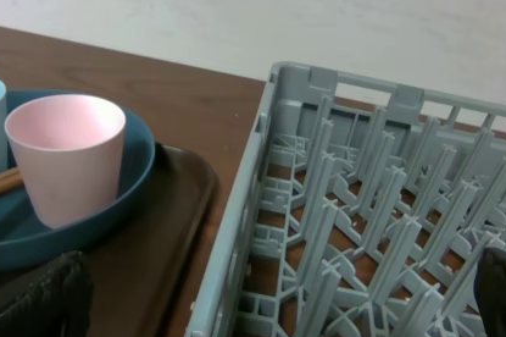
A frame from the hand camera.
Q1. Should you shift left or right to be lined up with the pink cup at <65, 127>? Answer in a sentence.
A1. Pretty sure it's left.

Q2. lateral delta fingertips to the dark-blue plate at <29, 243>
Measure in millimetres. Tell me briefly.
A2. Should be 145 mm left.

Q3. From the camera, how far is the dark-blue plate at <29, 243> (millimetres)? Answer in a sentence.
A3. I'd estimate 231 mm.

Q4. Would the pink cup at <65, 127> remain out ahead of the end effector after it moves 400 mm forward? (Y/N)
A4. N

